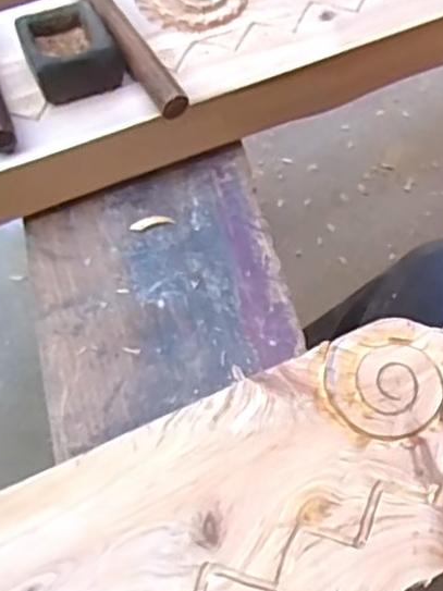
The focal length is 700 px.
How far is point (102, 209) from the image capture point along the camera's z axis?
45.3 cm

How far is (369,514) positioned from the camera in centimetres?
30.6

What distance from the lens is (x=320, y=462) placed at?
316 mm

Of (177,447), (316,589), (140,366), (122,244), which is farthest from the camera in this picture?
(122,244)

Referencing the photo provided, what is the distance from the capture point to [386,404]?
1.080ft

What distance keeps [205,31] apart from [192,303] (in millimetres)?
174

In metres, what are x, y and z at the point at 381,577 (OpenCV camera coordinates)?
(0.069, 0.122, 0.292)

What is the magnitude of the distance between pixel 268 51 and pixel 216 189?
3.57 inches

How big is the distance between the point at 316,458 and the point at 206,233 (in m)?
0.179

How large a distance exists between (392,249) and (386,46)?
64.2 cm

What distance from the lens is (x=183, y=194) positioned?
460 mm

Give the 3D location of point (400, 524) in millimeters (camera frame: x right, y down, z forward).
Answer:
(80, 103, 303)

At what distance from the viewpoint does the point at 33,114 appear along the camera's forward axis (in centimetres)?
42.2

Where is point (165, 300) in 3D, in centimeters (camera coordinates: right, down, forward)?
(-3.2, 0.4, 42.1)

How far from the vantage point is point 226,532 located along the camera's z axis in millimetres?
301

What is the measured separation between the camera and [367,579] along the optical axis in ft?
0.957

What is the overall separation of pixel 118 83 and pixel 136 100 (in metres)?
0.015

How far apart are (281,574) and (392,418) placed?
0.089 m

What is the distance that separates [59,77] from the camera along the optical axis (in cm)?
41.1

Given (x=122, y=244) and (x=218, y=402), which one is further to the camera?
(x=122, y=244)

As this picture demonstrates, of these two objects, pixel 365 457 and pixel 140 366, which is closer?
pixel 365 457

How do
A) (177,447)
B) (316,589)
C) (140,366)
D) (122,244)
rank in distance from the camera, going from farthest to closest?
(122,244)
(140,366)
(177,447)
(316,589)

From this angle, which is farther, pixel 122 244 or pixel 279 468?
pixel 122 244
